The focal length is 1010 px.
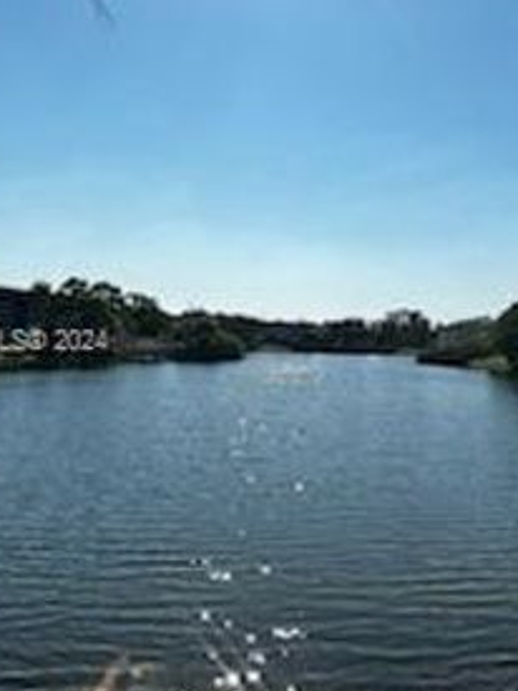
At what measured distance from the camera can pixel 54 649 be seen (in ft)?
48.6

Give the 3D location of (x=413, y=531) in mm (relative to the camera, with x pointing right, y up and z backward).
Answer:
(3725, -4460, -23942)

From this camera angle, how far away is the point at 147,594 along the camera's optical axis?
60.3 ft

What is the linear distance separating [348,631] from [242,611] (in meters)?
2.11

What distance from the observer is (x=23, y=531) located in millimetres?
23722

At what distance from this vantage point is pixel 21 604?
1733 cm

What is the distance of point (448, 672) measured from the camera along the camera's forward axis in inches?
539

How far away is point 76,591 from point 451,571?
722 cm

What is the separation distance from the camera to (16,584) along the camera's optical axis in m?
18.7

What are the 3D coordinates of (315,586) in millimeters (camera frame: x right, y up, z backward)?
(1087, -4548, -18955)

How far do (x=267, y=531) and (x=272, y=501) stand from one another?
4.42m

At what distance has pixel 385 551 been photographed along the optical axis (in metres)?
21.8

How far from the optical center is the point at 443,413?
6323 centimetres

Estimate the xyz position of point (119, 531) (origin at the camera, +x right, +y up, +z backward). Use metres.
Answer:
(-3.26, -4.39, -24.06)

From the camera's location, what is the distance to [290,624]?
1644 centimetres
